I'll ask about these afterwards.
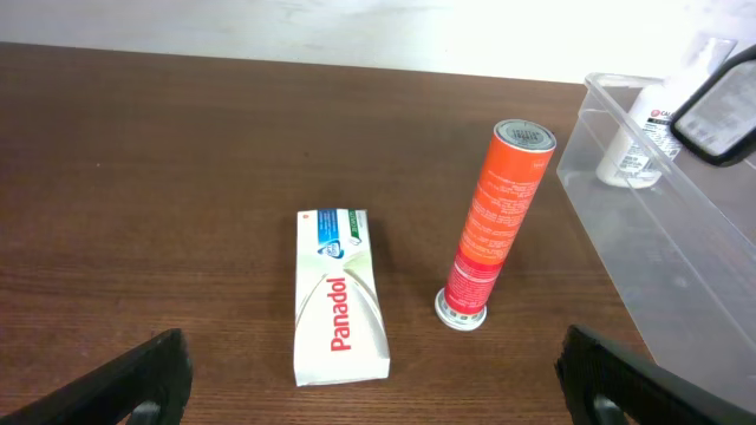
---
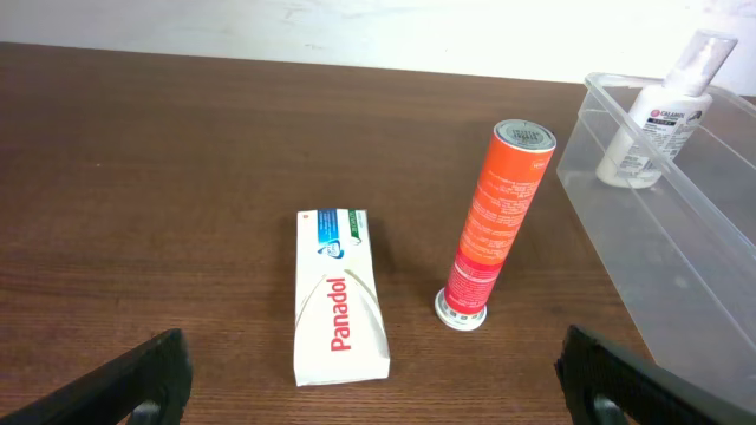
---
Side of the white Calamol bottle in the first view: right.
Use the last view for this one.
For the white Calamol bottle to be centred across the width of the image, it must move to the left.
